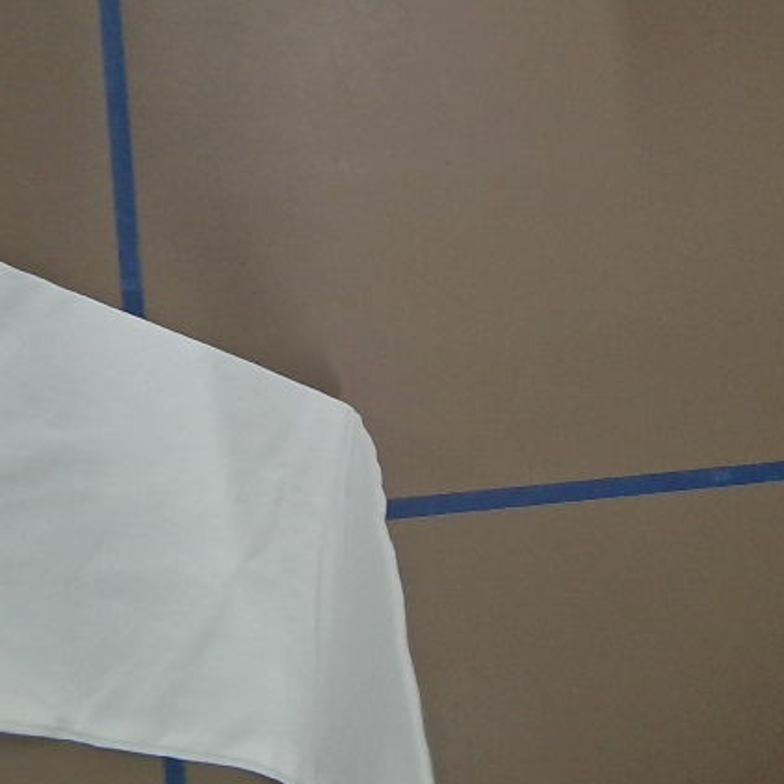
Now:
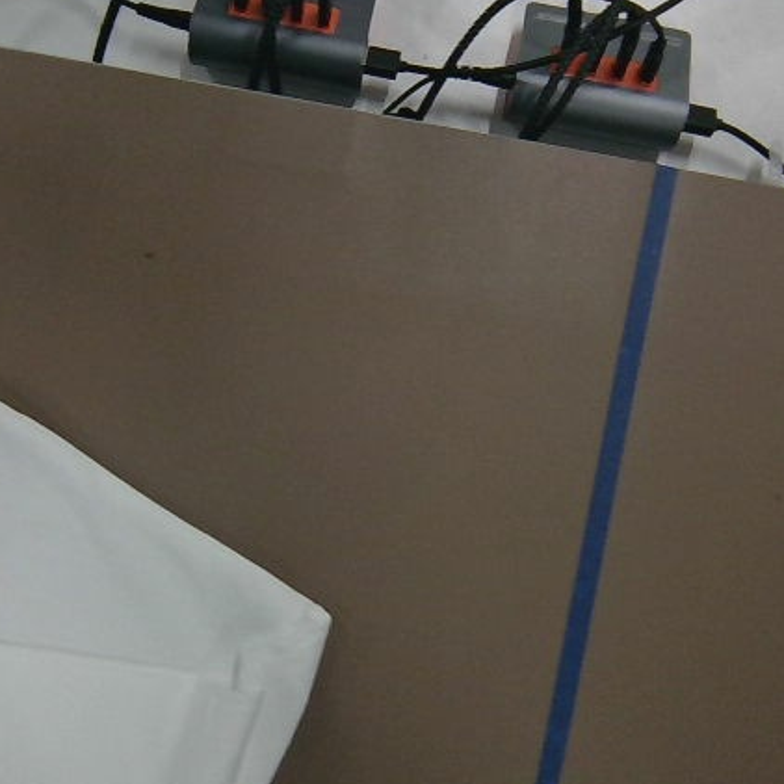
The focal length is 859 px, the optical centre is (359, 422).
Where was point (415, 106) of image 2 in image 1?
out of view
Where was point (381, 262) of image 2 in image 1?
out of view
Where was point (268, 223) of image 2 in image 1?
out of view
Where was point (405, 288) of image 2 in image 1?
out of view
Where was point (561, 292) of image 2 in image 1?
out of view
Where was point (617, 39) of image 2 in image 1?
out of view
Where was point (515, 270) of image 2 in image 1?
out of view
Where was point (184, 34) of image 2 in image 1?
out of view
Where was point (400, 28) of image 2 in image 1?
out of view
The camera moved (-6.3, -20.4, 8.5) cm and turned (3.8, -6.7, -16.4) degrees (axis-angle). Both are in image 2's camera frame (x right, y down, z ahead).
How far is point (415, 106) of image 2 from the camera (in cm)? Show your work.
Match in image 1: out of view, so can't triangulate
Estimated depth ~ 47.9 cm
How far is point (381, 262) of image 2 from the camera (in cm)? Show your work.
Match in image 1: out of view, so can't triangulate
Estimated depth ~ 37.7 cm
